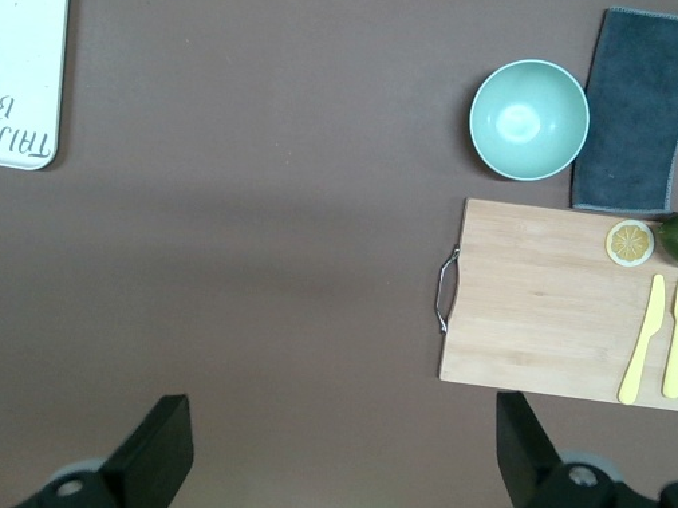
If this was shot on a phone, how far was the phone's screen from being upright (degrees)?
76
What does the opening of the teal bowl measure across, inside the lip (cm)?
12.2
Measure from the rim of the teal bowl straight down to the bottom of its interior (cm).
3.1
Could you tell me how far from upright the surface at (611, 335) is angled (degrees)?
90
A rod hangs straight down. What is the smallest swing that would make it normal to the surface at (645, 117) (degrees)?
1
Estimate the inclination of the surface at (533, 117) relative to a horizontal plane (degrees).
11
